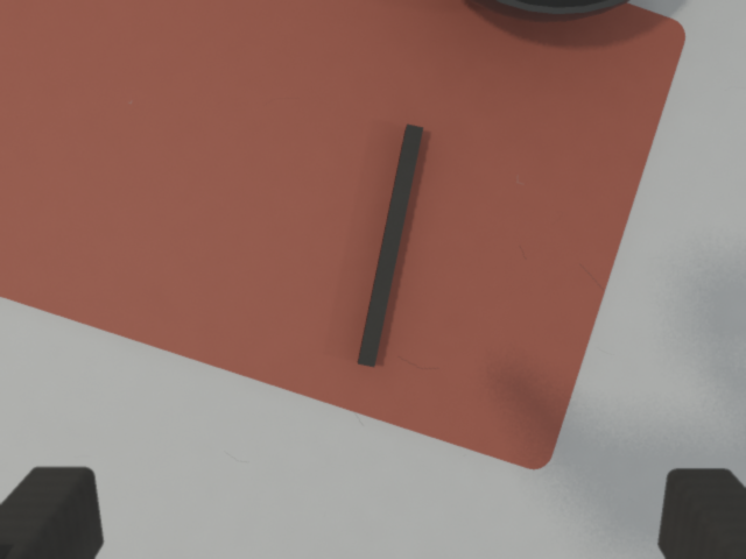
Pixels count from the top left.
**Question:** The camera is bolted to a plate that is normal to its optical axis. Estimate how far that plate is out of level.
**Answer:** 3 deg

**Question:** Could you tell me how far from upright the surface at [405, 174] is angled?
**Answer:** 90 deg

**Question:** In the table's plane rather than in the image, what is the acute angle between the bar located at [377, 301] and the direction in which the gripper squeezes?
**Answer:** 78 deg

